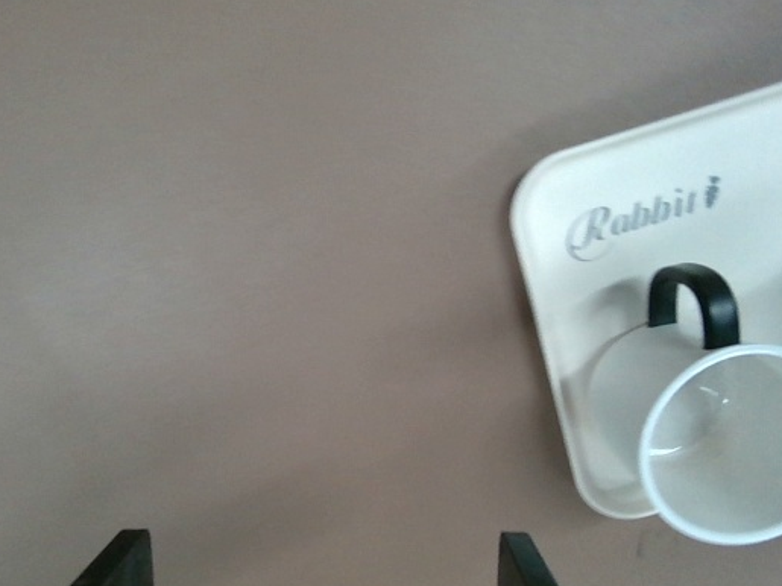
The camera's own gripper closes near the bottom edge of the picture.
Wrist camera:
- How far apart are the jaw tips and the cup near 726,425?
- The cup near 726,425 is located 0.287 metres from the end effector's fingertips.
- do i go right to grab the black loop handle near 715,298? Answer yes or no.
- yes
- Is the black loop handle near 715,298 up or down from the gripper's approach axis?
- To aim directly at the black loop handle near 715,298, the end effector must shift, in its own frame, up.
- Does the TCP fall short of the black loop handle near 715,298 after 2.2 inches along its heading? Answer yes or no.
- yes
